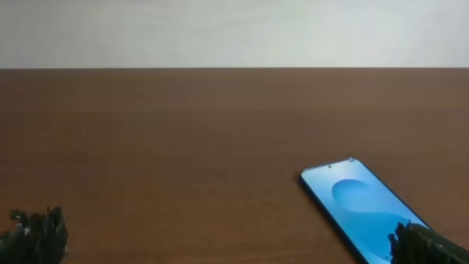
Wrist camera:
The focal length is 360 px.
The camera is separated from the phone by 33 cm.
